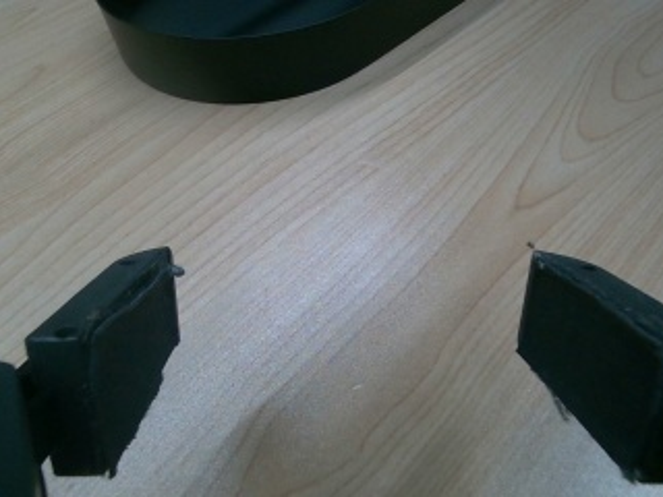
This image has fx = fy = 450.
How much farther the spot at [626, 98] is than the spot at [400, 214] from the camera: 1.2 inches.
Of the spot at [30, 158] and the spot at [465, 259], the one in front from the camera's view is the spot at [465, 259].
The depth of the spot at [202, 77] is 7.3 inches.
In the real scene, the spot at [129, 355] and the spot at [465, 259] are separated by 4.3 inches, point to point.
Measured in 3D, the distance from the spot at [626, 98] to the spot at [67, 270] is 8.9 inches.
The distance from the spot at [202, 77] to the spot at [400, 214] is 4.1 inches.
